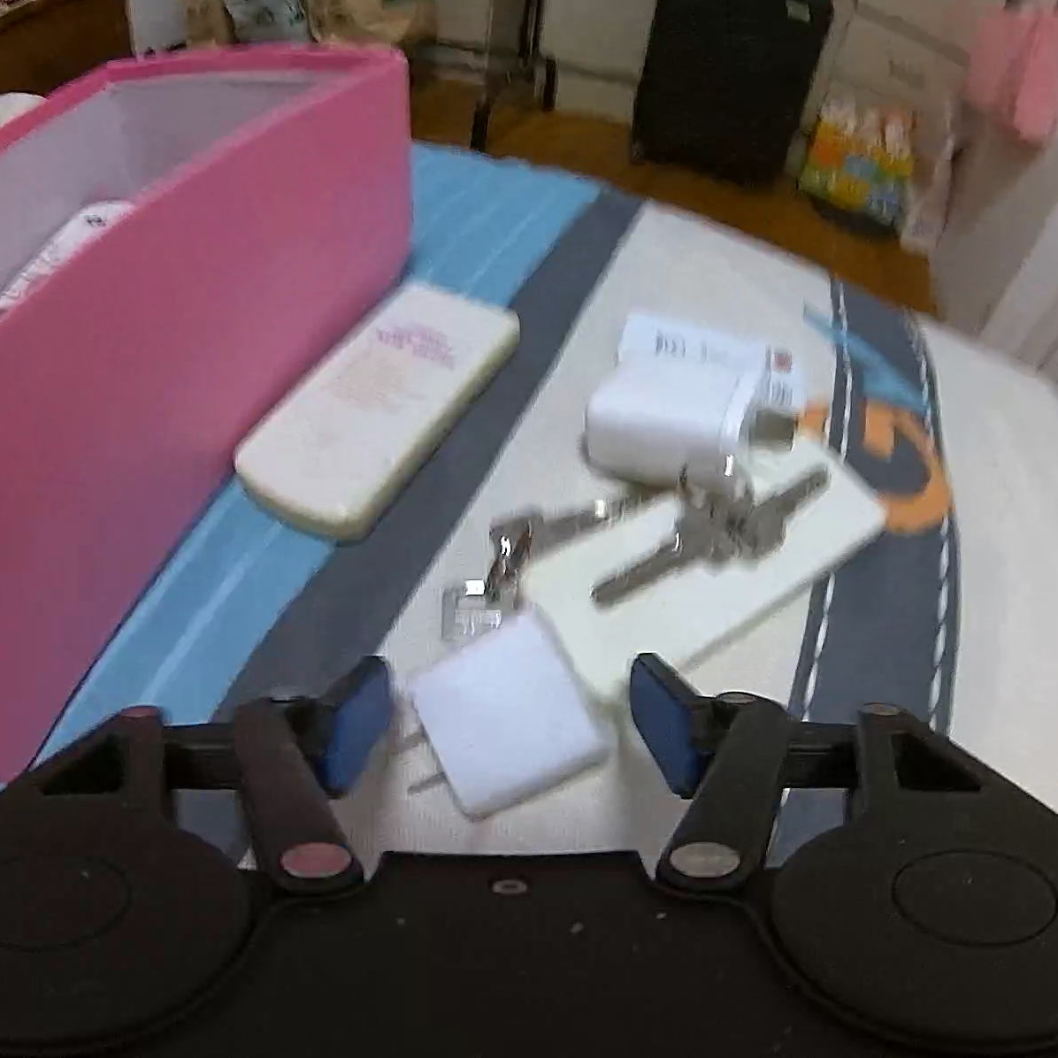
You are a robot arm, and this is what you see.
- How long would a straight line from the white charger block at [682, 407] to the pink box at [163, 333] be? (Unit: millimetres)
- 161 millimetres
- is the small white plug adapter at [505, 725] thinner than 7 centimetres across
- yes
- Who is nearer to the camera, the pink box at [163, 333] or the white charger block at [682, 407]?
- the pink box
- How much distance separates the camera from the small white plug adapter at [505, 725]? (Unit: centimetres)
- 16.3 centimetres
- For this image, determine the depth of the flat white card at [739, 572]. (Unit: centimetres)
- 19.9 centimetres
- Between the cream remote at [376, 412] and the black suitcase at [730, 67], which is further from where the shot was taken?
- the black suitcase
